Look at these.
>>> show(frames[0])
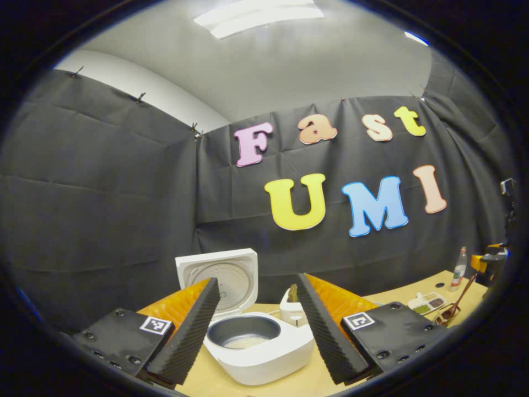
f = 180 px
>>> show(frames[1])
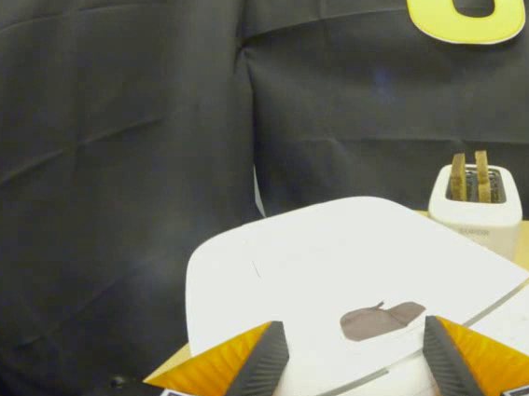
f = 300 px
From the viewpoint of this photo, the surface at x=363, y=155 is 779mm away.
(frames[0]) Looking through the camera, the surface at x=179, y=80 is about 1943mm away.
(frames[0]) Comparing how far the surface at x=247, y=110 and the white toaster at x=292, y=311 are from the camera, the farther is the surface at x=247, y=110.
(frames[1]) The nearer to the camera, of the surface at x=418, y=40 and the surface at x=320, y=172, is the surface at x=418, y=40.
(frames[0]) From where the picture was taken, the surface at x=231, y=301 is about 504mm away.
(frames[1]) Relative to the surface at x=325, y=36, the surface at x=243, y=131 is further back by 263mm.
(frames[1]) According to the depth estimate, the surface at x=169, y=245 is 874mm from the camera.
